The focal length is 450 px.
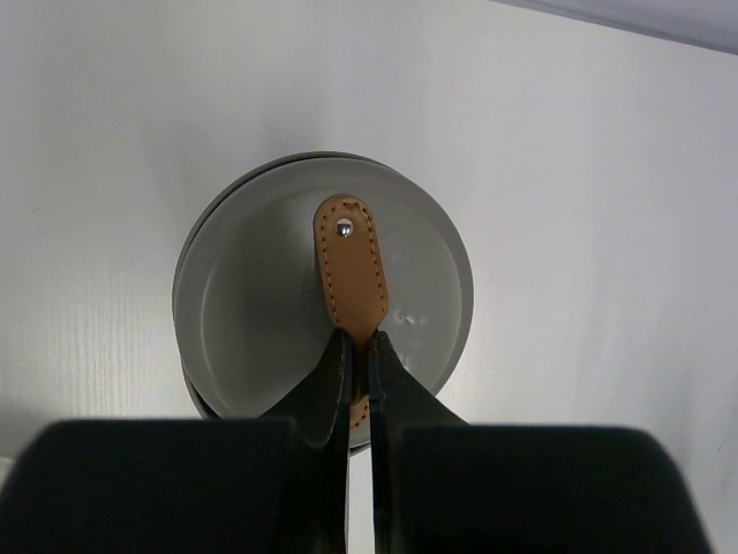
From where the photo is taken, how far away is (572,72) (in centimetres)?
37.1

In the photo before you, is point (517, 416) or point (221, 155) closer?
point (221, 155)

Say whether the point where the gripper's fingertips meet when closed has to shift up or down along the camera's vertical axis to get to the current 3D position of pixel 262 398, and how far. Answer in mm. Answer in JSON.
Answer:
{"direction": "down", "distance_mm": 21}

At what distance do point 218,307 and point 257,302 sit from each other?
0.01 m

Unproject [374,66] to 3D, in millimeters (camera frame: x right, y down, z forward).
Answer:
(2, -154, 321)

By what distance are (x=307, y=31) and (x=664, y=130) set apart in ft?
1.09

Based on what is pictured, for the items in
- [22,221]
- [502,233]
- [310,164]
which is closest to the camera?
[310,164]

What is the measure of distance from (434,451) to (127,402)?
1.058ft

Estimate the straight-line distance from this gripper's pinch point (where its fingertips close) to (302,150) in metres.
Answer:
0.20

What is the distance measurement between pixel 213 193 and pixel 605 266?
1.118ft

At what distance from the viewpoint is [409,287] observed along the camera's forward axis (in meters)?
0.15

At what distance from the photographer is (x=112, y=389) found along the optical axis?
29.6cm

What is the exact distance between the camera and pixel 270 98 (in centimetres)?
30.2

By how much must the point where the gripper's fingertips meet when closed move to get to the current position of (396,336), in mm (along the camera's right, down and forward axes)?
(11, 0, 6)

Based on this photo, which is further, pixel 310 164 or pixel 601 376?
pixel 601 376

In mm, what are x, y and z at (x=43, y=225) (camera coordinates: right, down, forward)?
(-200, -34, 272)

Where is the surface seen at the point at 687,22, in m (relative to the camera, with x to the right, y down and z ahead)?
(0.281, -0.229, 0.395)

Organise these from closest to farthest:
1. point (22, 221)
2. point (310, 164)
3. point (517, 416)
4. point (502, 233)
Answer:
1. point (310, 164)
2. point (22, 221)
3. point (502, 233)
4. point (517, 416)

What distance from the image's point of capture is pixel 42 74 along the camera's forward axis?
262mm

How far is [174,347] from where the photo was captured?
1.000 feet

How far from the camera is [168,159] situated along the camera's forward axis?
0.29 m

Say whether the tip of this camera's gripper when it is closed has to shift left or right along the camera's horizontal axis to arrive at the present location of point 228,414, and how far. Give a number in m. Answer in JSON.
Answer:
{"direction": "left", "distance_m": 0.046}

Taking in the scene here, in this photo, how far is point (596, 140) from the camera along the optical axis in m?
0.39

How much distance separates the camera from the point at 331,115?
1.036 ft

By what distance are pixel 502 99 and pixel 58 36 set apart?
0.993 ft

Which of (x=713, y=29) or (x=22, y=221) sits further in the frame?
(x=713, y=29)

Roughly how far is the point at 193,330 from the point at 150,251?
0.576 feet
